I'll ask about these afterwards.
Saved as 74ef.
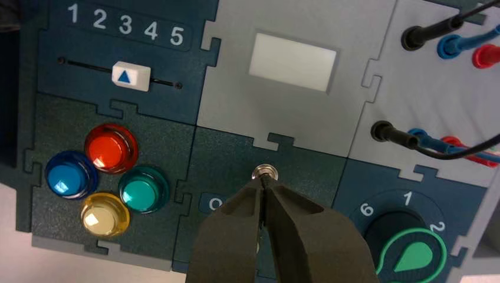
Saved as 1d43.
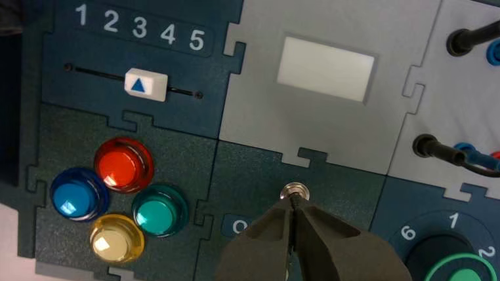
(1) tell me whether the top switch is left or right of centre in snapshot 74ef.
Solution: left
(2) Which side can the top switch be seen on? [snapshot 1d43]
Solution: left
